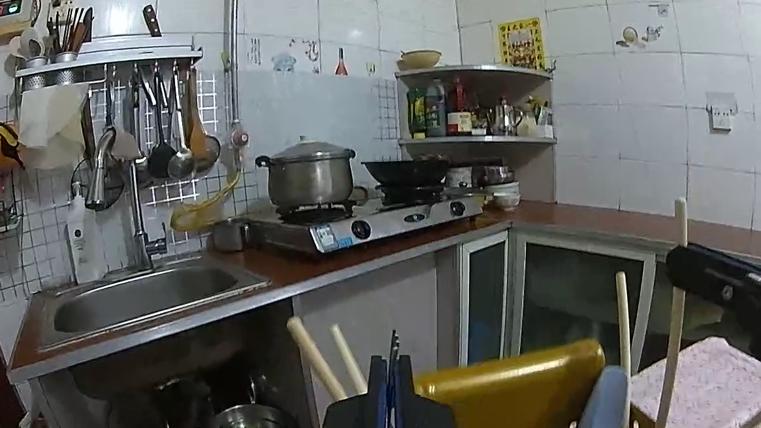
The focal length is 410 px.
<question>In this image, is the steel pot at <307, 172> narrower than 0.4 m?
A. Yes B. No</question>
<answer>A.</answer>
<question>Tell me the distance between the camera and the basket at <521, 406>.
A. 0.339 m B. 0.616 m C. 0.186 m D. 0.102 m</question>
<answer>C.</answer>
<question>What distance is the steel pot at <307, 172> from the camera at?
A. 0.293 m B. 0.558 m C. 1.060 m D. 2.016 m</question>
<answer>C.</answer>
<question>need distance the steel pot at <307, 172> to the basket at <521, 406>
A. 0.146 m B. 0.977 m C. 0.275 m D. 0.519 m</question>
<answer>B.</answer>
